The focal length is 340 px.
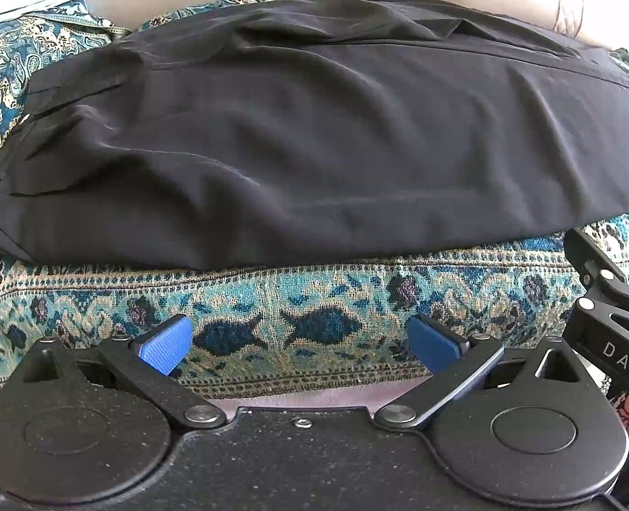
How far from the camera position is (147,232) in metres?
0.218

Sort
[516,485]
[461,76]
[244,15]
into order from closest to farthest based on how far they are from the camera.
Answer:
[516,485], [461,76], [244,15]

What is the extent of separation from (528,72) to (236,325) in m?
0.296

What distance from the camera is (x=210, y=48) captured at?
0.209 m

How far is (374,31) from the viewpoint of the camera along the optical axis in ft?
0.669

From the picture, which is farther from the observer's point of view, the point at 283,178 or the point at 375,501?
the point at 283,178

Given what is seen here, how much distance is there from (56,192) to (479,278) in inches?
13.46

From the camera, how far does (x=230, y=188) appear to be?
8.09 inches

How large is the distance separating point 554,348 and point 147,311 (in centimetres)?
24.3

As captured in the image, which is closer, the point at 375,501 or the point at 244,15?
the point at 375,501

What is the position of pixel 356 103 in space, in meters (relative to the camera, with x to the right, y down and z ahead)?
(0.028, -0.098, 0.202)

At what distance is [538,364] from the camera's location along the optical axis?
0.239 ft

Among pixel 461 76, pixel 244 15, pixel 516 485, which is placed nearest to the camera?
pixel 516 485

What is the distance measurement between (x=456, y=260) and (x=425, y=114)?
0.328 ft

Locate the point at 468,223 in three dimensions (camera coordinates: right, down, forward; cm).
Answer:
(10.3, -2.0, 20.5)

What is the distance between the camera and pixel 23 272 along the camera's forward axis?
0.242m

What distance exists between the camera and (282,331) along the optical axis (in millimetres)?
215

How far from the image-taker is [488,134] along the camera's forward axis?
0.664 ft

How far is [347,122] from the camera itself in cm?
20.5

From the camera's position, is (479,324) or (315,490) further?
(479,324)

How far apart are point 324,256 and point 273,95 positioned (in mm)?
112

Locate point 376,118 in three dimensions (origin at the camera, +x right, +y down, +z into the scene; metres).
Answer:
(0.041, -0.089, 0.204)

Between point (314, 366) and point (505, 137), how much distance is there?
0.694 ft
